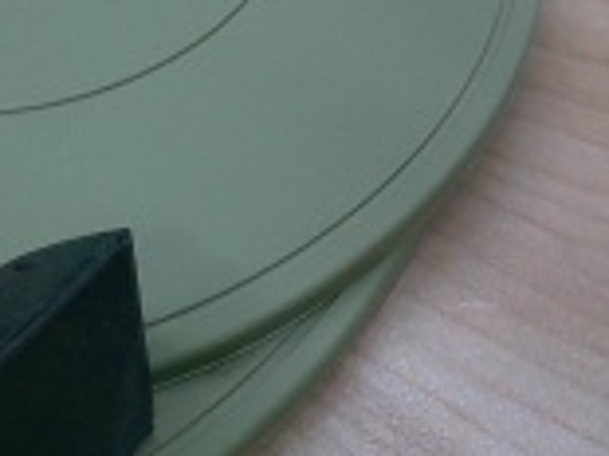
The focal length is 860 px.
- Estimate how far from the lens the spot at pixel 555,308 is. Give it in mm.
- 118 mm
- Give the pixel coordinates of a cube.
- This image doesn't seem to have a cube in it.
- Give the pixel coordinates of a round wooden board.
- I don't see a round wooden board.
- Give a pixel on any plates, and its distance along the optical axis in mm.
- 300,300, 110 mm
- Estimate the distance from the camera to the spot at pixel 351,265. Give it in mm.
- 102 mm
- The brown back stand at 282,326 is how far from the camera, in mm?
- I can't tell, because I don't see any brown back stand.
